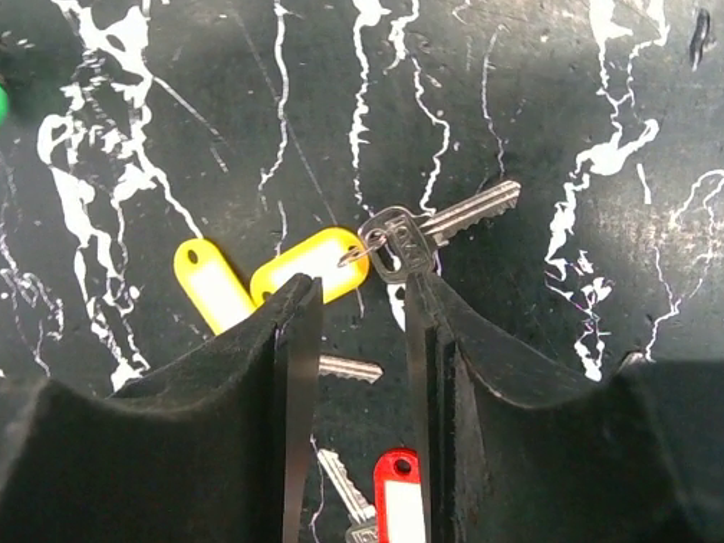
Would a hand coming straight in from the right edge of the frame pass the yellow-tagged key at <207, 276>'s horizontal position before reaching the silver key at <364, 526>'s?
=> No
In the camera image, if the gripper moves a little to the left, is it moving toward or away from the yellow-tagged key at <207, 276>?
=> Toward
